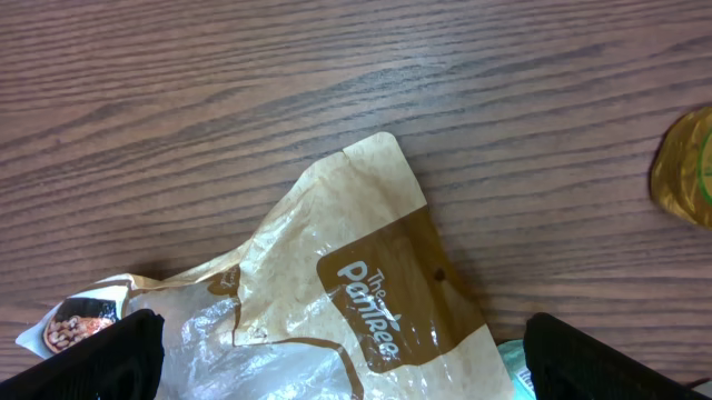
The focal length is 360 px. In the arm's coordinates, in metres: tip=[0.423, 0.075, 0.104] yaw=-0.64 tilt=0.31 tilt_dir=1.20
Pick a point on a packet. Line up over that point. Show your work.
Packet: pixel (681, 176)
Where the gripper would land: (366, 252)
Gap right in the image ≈ 0.146 m
Gap up in the image ≈ 0.036 m
Image right, in the arm's axes = (cos(yaw), sin(yaw)) = (cos(-0.64), sin(-0.64)) = (0.802, -0.597)
Image up, in the arm's axes = (-sin(yaw), cos(yaw)) = (0.597, 0.802)
Move = gap right × image right + gap up × image up = 0.146 × (0.802, -0.597) + 0.036 × (0.597, 0.802) = (0.139, -0.058) m
Target = tip + move = (0.423, 0.075) + (0.139, -0.058) = (0.562, 0.017) m
Distance to move = √(0.139² + (-0.058)²) = 0.151 m
Lined up before moving (within 0.02 m)? 0.151 ≥ 0.02, so no
